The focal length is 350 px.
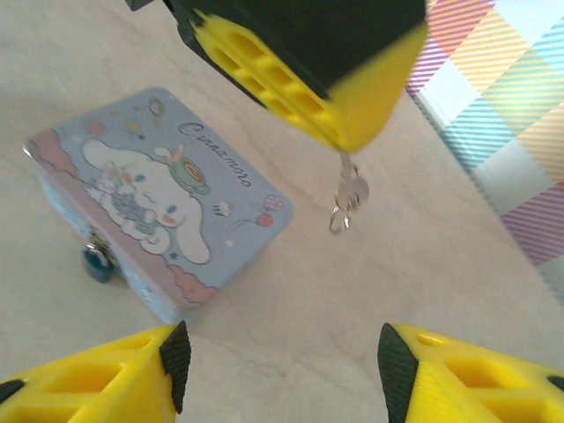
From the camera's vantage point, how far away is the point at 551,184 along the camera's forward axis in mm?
485

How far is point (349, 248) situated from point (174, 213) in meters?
0.213

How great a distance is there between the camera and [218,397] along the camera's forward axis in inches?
10.64

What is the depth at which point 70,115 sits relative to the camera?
1.160 feet

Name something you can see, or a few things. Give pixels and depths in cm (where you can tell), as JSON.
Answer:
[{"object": "key", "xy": [350, 190]}, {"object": "pale blue cartoon tin", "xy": [159, 198], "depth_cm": 25.6}, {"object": "padlock", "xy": [98, 261], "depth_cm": 26.1}]

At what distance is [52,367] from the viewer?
0.069 metres

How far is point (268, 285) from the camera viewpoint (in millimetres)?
334

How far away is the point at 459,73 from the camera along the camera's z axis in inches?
22.26

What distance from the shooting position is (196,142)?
295mm

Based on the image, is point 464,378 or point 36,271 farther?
point 36,271

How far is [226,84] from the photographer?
0.462 metres

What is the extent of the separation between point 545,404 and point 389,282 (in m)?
0.346

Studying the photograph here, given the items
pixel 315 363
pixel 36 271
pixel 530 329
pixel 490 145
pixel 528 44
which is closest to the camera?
pixel 36 271

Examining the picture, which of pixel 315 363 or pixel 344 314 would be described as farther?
pixel 344 314

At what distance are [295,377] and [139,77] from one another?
1.223ft

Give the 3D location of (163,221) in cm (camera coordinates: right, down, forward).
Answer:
(-8.2, 0.6, 24.8)

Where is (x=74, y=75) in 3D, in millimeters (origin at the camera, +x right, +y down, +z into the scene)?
(-226, -153, 381)

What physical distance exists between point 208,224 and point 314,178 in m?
0.203
